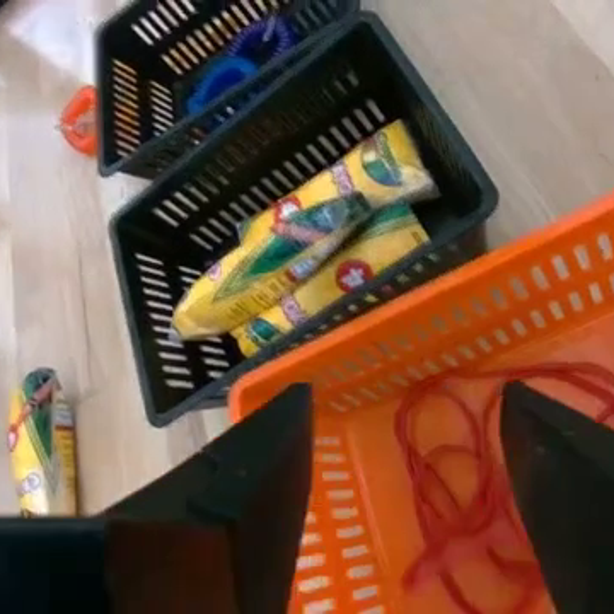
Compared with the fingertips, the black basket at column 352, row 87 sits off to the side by 1.1 centimeters left.
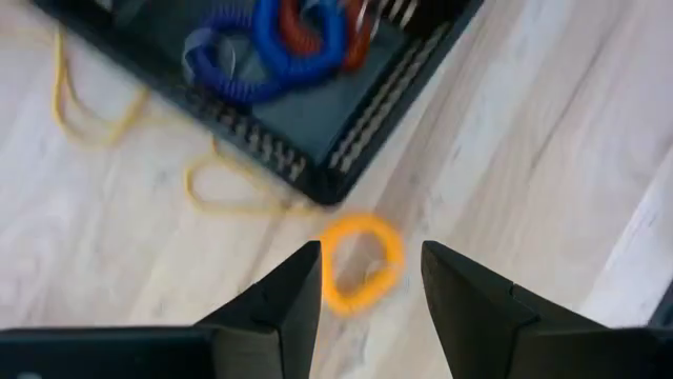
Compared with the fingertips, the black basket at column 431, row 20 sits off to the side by 3.2 centimeters right.
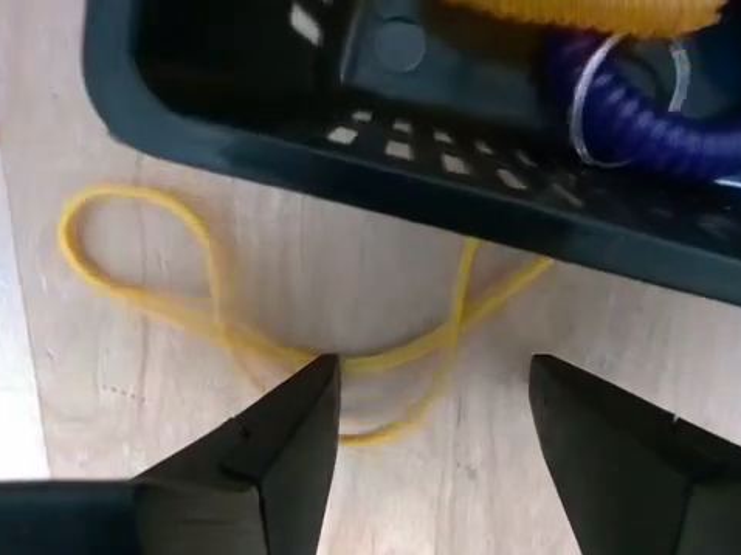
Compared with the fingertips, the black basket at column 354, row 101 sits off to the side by 1.6 centimeters left.
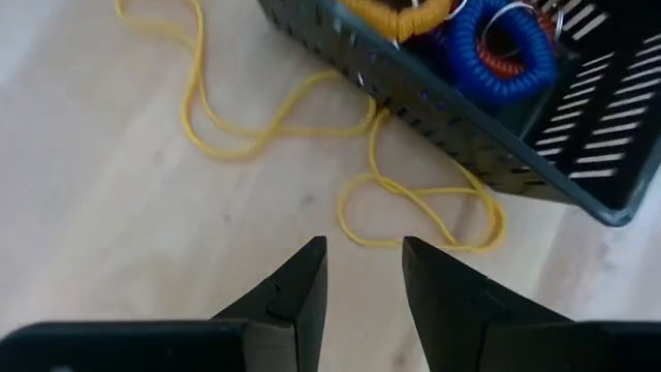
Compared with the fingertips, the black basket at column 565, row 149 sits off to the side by 7.9 centimeters right.
